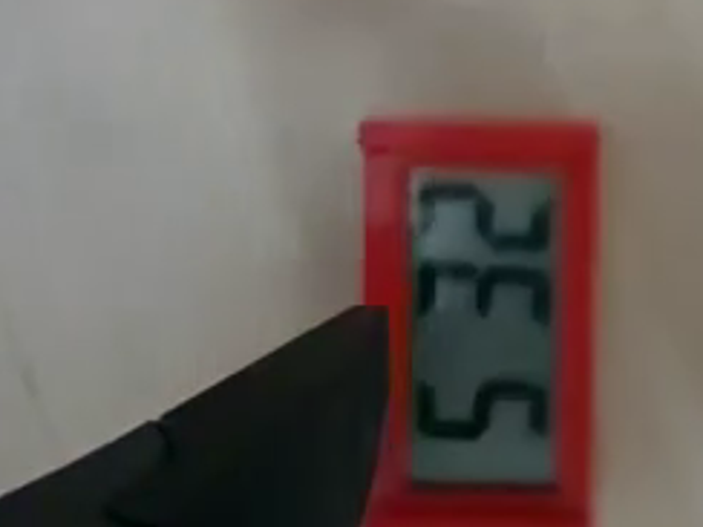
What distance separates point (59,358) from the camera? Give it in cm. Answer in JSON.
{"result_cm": 16.0}
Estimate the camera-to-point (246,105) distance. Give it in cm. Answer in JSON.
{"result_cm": 15.1}
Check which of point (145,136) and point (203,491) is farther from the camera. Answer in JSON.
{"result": "point (145,136)"}
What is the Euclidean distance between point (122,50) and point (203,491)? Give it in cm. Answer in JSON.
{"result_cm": 10.1}
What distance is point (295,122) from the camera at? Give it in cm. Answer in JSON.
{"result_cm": 15.0}
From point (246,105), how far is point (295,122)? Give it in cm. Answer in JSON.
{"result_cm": 0.8}
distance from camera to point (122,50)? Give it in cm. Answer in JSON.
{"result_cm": 15.3}
